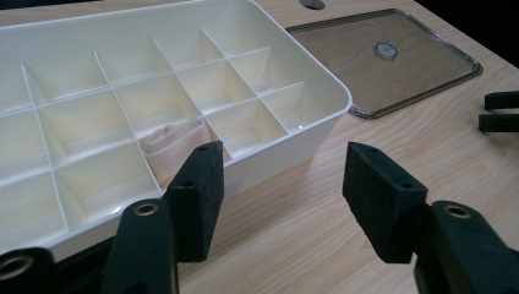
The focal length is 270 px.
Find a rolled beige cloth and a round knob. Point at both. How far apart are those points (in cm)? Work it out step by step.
Rolled beige cloth: at (174, 147), depth ≈ 19.8 cm
Round knob: at (386, 50), depth ≈ 42.1 cm
Gap across the image ≈ 30.7 cm
Depth gap = 42.1 - 19.8 = 22.3 cm
Distance = sqrt(gap across the image^2 + depth gap^2) = sqrt(30.7^2 + 22.3^2) = 37.9 cm
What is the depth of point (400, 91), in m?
0.374
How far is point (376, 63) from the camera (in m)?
0.404
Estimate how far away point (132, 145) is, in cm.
20.8
